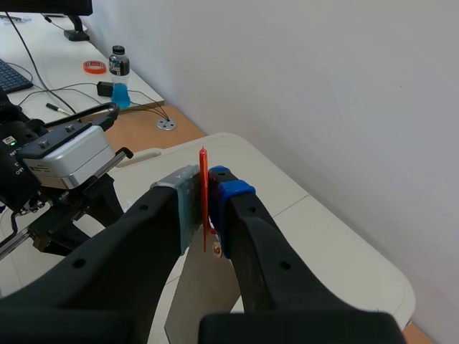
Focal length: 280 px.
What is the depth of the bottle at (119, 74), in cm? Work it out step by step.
Actual span ≈ 22.2 cm
Edges: (119, 45), (120, 107)
Span in the image = √((120 - 119)² + (107 - 45)²) = 62 px
Depth = focal length · actual span / span in the image = 280 · 22.2 / 62 = 100.3 cm
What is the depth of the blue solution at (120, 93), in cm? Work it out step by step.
Actual span ≈ 9.0 cm
Edges: (120, 83), (120, 107)
Span in the image = 107 - 83 = 24 px
Depth = focal length · actual span / span in the image = 280 · 9.0 / 24 = 105.0 cm
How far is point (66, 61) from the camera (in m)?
1.23
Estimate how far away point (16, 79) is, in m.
1.02
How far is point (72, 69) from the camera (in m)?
1.19
